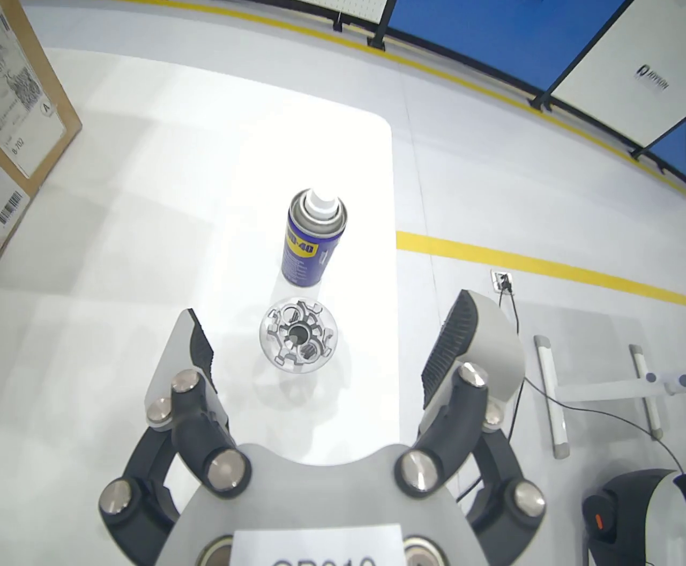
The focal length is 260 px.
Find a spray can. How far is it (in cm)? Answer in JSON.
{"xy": [313, 239], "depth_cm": 19.1}
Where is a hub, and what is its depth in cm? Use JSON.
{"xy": [298, 339], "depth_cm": 19.4}
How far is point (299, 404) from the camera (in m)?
0.224
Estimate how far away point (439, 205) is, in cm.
125.5
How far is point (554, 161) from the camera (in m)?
1.794
